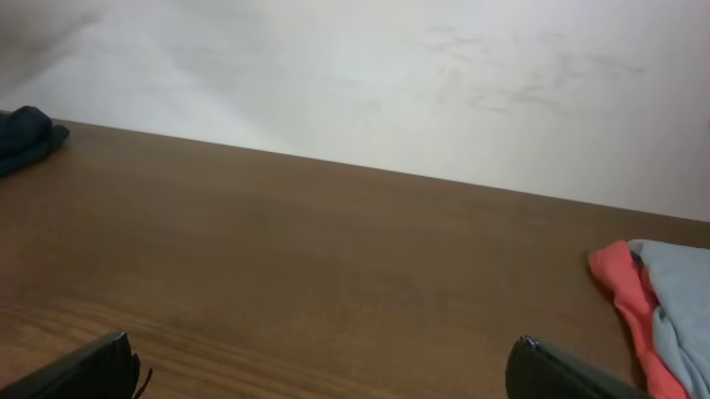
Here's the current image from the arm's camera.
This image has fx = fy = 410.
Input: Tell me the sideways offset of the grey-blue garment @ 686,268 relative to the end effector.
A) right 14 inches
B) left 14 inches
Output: A) right 14 inches
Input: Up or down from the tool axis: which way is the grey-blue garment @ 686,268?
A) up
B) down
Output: B) down
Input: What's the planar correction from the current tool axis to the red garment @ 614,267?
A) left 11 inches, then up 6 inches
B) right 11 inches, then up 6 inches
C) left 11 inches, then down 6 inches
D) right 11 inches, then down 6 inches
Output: D) right 11 inches, then down 6 inches
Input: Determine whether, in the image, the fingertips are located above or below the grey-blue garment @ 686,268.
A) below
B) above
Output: A) below
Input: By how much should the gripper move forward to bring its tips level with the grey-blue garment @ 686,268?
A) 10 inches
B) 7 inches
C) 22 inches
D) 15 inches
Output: A) 10 inches
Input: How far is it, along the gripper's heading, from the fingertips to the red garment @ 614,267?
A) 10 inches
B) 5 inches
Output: A) 10 inches
